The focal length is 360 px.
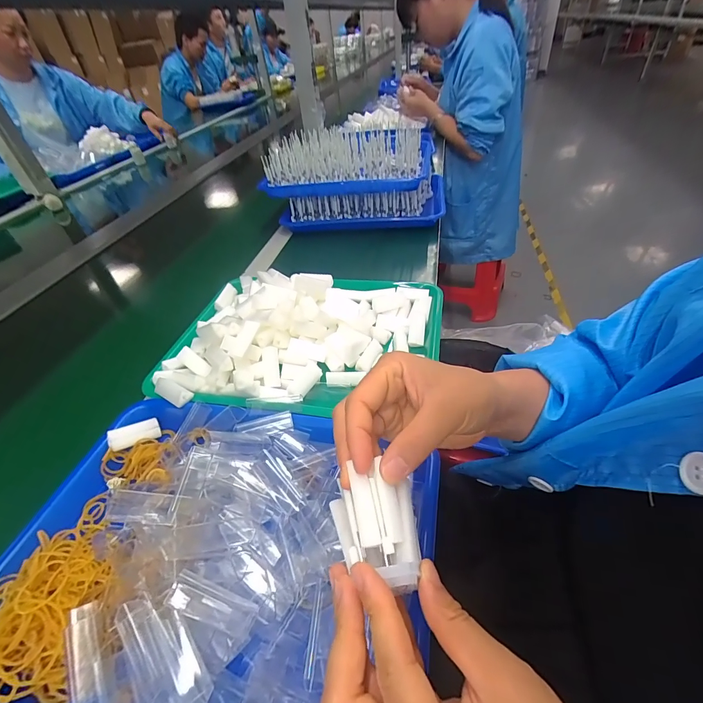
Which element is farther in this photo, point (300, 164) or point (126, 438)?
point (300, 164)

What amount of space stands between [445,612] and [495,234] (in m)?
1.446

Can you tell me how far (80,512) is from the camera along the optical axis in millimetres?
326

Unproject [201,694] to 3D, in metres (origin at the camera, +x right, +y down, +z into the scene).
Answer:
(-0.088, 0.201, 0.210)

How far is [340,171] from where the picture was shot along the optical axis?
2.326ft

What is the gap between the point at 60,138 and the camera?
166.8cm

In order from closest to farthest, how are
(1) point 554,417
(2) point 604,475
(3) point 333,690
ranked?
(3) point 333,690 < (2) point 604,475 < (1) point 554,417

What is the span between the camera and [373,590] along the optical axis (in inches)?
6.40

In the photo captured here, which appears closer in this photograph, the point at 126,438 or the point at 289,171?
the point at 126,438

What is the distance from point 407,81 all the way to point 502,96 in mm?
429

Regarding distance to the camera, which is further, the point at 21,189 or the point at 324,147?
the point at 21,189

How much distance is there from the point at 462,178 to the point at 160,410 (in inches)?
48.45

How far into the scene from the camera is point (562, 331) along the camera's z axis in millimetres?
1069

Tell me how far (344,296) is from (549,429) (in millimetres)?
314

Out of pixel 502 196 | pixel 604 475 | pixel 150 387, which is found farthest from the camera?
pixel 502 196

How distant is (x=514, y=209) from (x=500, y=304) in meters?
0.456

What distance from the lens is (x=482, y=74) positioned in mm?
1012

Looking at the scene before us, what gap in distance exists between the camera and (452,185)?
1268 millimetres

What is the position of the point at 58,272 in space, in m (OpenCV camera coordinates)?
(-0.834, -0.224, 1.019)

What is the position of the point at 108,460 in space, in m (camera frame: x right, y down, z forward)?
(-0.238, 0.107, 0.351)

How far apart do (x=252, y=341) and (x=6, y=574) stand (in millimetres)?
276

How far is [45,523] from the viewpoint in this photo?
309 millimetres

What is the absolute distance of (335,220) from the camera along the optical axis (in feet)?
2.327
